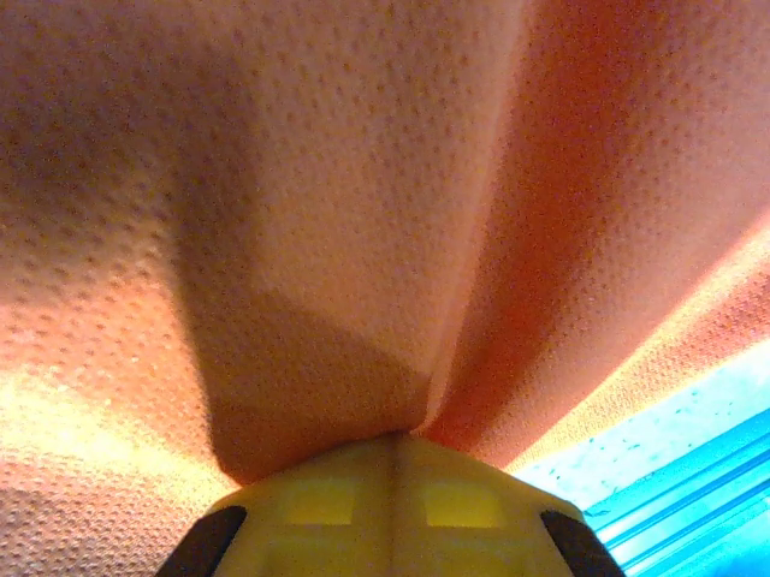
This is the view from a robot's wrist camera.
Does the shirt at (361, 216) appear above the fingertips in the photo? Yes.
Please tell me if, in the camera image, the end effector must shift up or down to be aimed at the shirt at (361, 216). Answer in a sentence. The gripper should go up.
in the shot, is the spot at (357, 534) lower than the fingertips Yes.
